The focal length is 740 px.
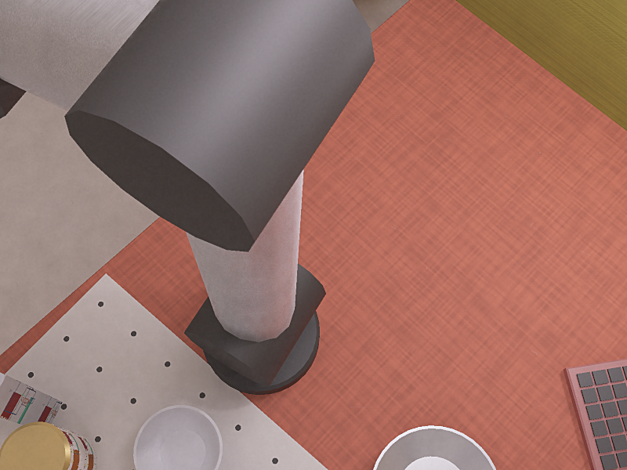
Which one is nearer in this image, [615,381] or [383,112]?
[615,381]

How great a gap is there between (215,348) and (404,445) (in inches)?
10.01

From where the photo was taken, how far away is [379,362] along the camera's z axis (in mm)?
900

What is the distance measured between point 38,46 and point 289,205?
17.4 cm

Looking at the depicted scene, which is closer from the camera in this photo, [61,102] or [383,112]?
[61,102]

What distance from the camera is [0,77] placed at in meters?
0.54

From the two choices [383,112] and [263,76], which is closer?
[263,76]

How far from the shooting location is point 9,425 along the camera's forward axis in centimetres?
86.8

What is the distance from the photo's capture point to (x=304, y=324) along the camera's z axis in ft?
2.60

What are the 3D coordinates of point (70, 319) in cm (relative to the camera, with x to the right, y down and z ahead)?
(-29.9, 10.5, 91.4)

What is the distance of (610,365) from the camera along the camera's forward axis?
2.910 feet

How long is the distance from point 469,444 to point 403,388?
0.10 m

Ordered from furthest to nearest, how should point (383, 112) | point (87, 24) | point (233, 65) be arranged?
point (383, 112), point (87, 24), point (233, 65)

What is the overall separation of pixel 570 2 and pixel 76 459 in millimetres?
791

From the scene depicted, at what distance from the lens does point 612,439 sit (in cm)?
85.3

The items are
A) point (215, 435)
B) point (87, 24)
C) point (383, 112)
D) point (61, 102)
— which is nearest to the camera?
point (87, 24)

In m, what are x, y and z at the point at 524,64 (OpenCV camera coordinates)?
(0.301, -0.243, 1.054)

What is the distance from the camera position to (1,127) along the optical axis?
5.665 ft

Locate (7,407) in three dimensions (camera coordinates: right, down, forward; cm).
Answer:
(-30.6, 17.3, 74.1)

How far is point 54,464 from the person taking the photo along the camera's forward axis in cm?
74.8

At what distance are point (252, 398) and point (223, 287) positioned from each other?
350mm

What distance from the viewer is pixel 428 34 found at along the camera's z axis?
107.2 cm

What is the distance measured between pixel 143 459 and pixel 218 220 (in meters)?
0.57
